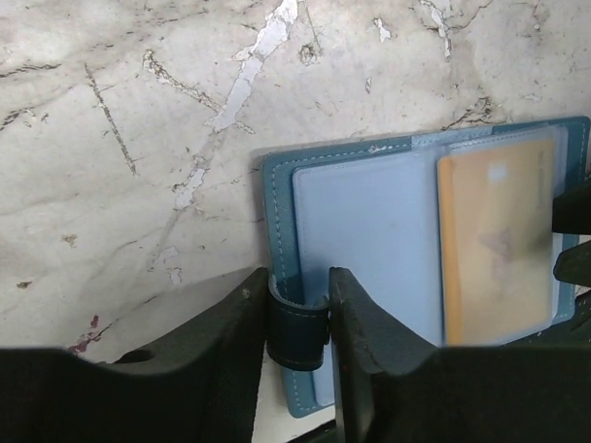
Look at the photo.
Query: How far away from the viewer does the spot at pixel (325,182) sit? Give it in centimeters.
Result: 14.7 centimeters
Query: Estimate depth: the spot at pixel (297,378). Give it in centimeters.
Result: 16.4 centimeters
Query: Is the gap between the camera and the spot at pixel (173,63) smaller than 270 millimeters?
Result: yes
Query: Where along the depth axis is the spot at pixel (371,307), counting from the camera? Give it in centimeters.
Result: 10.3 centimeters
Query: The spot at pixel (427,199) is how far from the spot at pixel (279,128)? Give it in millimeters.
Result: 64 millimeters
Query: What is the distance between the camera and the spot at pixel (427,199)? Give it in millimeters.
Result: 162 millimeters
